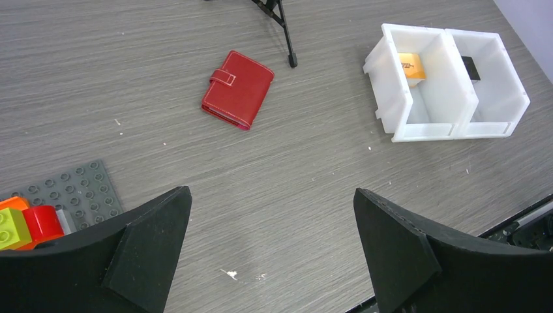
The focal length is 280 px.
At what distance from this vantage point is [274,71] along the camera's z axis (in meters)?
0.454

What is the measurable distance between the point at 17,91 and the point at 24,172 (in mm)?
109

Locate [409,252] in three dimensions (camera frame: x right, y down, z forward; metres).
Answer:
(0.042, 0.030, 0.088)

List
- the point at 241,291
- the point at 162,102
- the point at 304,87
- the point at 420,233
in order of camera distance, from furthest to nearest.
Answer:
the point at 304,87 → the point at 162,102 → the point at 241,291 → the point at 420,233

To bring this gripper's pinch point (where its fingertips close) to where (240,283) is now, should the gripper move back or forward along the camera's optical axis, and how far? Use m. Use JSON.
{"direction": "forward", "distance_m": 0.191}

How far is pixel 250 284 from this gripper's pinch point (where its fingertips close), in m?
0.239

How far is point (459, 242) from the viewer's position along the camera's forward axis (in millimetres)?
73

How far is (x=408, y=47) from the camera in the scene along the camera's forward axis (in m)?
0.486

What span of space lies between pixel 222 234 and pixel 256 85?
0.215 m

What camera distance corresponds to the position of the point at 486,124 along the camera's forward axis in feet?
1.517

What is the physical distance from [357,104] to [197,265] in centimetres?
34.4

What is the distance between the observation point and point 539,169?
52.4 cm

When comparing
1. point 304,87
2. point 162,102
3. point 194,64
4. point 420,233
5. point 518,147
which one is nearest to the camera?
point 420,233

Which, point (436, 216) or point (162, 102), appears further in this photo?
point (436, 216)

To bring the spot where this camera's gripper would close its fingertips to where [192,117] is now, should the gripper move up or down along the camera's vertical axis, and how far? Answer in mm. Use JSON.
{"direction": "up", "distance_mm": 74}

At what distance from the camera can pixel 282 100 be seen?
0.439 m

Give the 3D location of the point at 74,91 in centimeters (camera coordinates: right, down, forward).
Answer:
(-26.7, -8.7, 36.8)

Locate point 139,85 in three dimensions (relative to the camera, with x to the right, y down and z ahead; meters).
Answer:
(-0.191, -0.101, 0.392)

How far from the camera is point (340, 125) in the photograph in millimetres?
449

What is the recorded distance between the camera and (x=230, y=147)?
394 millimetres

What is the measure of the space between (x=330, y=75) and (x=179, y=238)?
413 millimetres

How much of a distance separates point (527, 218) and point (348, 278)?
1.150 ft

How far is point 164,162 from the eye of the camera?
366 millimetres

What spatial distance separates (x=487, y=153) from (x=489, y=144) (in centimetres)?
2.1

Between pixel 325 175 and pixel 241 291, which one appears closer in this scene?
pixel 241 291

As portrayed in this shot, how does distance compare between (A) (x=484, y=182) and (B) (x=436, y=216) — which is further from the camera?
(A) (x=484, y=182)

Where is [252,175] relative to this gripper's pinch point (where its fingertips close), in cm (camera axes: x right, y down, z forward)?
(-2.9, 0.6, 23.9)
